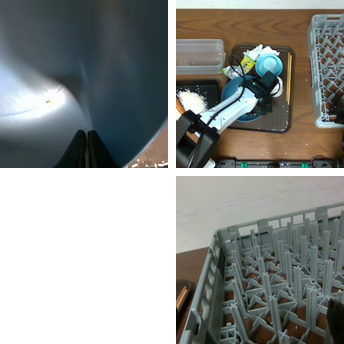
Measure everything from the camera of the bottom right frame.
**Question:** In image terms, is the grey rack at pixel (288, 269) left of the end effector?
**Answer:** no

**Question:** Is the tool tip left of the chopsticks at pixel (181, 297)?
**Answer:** no

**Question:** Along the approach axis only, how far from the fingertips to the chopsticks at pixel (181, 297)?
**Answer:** 216 millimeters

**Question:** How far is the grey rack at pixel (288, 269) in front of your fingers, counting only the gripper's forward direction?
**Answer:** 196 millimeters

